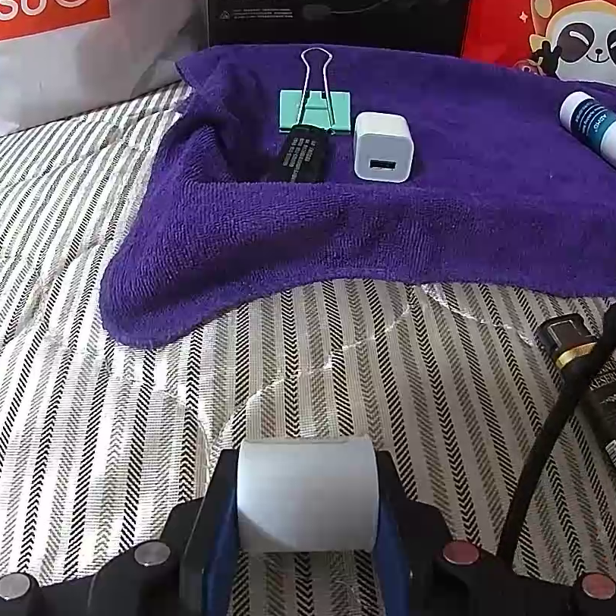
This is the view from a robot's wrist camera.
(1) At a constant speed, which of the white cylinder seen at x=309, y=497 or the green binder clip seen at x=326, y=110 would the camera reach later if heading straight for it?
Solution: the green binder clip
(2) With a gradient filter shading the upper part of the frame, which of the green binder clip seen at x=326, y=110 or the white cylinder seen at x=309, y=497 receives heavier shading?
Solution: the green binder clip
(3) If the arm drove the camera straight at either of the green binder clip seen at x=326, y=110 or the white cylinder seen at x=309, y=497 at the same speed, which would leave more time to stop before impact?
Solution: the green binder clip
